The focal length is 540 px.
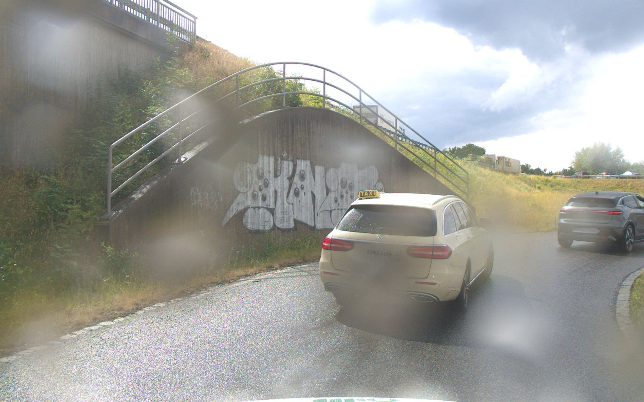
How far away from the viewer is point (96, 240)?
31.8 feet

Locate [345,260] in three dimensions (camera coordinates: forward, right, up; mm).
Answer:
(6529, 215, -723)

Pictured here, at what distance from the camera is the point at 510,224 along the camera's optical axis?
23498 mm

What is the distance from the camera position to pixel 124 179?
34.7ft

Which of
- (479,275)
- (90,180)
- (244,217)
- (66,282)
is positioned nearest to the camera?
(479,275)

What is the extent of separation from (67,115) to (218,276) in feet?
25.6

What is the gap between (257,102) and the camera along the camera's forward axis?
45.3 feet

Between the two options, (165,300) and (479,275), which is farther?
(479,275)

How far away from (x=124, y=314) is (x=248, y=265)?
3892mm

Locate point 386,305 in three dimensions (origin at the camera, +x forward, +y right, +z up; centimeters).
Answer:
(722, 79, -137)

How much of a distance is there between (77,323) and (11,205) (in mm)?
5741

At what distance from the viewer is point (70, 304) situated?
716cm

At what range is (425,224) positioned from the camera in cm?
632

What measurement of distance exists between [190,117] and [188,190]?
3506 millimetres

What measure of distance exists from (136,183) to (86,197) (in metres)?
1.01

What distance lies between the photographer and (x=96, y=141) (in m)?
12.0

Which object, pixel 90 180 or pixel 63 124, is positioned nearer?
pixel 90 180

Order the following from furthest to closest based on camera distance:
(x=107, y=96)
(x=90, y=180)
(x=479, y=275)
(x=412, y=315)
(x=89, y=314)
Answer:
1. (x=107, y=96)
2. (x=90, y=180)
3. (x=479, y=275)
4. (x=89, y=314)
5. (x=412, y=315)

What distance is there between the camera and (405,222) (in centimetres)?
638

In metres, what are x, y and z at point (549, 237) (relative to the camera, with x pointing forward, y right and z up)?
(17.33, 7.12, -1.20)

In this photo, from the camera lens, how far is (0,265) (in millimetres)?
8422

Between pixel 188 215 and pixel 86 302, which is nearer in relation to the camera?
pixel 86 302

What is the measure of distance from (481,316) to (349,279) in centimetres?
190
